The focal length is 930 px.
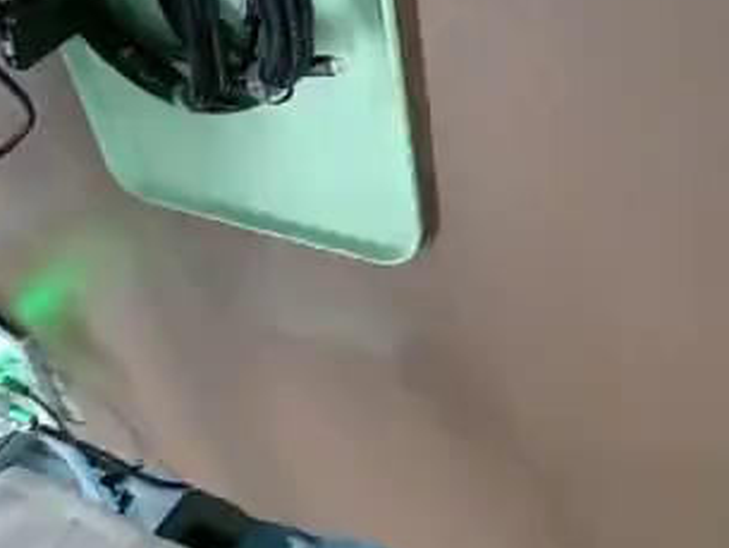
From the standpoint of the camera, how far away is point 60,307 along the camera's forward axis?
3.082 ft

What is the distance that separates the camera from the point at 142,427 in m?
1.038

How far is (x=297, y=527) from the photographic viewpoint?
100.2cm

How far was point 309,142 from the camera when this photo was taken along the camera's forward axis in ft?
1.925

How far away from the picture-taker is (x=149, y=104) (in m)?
0.644

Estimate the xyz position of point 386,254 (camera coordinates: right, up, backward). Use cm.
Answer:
(1.3, 1.2, -61.0)

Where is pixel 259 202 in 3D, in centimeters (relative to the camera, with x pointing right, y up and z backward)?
(-7.5, 5.0, -65.1)

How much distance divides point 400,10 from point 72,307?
55.9 cm

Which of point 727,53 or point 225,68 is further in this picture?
point 225,68

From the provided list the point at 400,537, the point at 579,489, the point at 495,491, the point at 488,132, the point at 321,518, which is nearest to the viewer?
the point at 488,132

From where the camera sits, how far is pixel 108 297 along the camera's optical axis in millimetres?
871

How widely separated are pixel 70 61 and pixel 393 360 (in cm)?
32.0

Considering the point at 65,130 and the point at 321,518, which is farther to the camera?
the point at 321,518

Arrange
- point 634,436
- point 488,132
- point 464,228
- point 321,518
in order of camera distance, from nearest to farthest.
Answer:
point 488,132 → point 464,228 → point 634,436 → point 321,518

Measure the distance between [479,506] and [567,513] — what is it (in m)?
0.085

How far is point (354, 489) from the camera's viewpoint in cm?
86.9

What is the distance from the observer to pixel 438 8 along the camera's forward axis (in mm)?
479

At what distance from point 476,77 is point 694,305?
0.175m

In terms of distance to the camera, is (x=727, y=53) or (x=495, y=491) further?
(x=495, y=491)

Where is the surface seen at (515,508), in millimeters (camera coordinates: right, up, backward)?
(121, -189, -749)

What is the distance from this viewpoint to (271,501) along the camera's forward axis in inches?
38.88

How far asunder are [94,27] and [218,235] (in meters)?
0.196

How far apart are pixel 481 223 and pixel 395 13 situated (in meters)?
0.141
